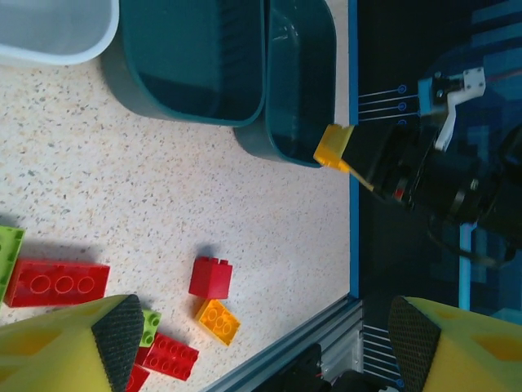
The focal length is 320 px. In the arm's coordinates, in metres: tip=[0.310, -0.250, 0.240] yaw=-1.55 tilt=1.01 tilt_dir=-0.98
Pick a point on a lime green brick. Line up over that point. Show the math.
Lime green brick: at (11, 236)
Spot straight below the gripper: (26, 243)
Error right in the picture ≈ -0.008 m
Error up in the picture ≈ 0.006 m
Picture right, in the arm's axes = (cos(yaw), sin(yaw)) = (cos(-1.55), sin(-1.55)) = (0.021, -1.000)
Picture up, in the arm's axes = (-sin(yaw), cos(yaw)) = (1.000, 0.021)
Move = error right × picture right + error up × picture up = -0.008 × (0.021, -1.000) + 0.006 × (1.000, 0.021) = (0.006, 0.008) m
Target = tip + move = (0.310, -0.250) + (0.006, 0.008) = (0.316, -0.242) m
Length of the move = √(0.006² + 0.008²) = 0.010 m
Lined up to begin with (within 0.02 m)? 0.010 < 0.02, so yes
